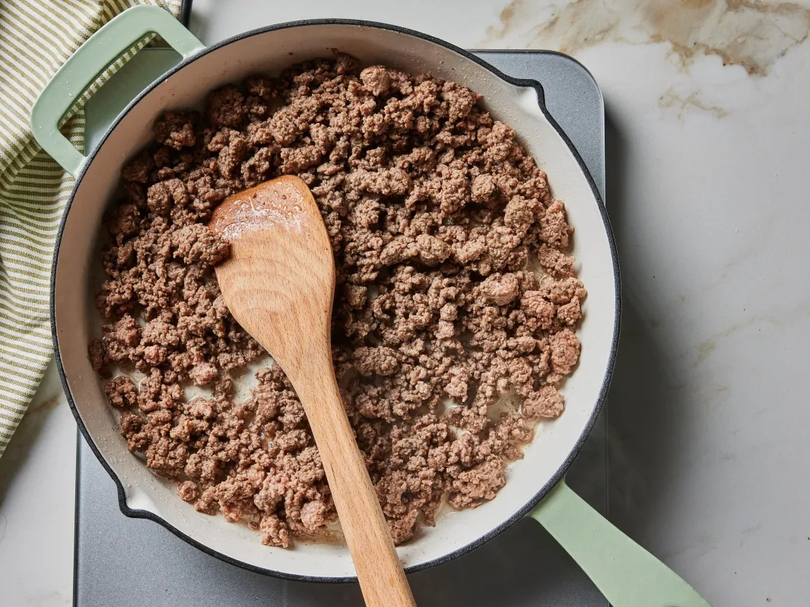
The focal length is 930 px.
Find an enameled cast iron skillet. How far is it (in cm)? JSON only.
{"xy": [565, 184], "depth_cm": 47.6}
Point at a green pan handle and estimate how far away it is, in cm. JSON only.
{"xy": [93, 67], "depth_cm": 45.9}
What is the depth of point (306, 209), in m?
0.463
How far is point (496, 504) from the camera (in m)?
0.474
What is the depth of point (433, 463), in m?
0.473
